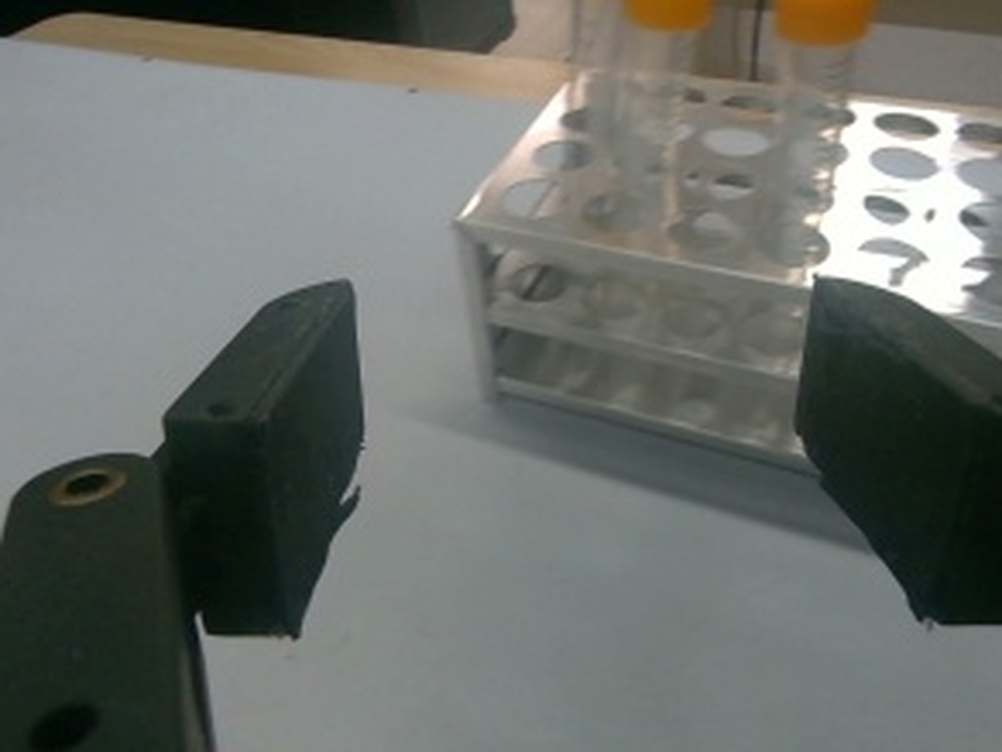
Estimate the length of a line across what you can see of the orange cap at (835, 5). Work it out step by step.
Actual size: about 2.0 cm
Endpoints: (777, 5), (873, 5)
Size in pixels = 873 - 777 = 96 px
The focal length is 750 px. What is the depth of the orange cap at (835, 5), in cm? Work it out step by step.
Distance from the camera = focal length * actual size / size in pixels = 750 * 2.0 / 96 = 15.6 cm
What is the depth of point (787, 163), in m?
0.188
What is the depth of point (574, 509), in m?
0.217
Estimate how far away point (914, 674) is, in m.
0.177
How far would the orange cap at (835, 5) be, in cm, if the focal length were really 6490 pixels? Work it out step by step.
Distance from the camera = focal length * actual size / size in pixels = 6490 * 2.0 / 96 = 135.2 cm
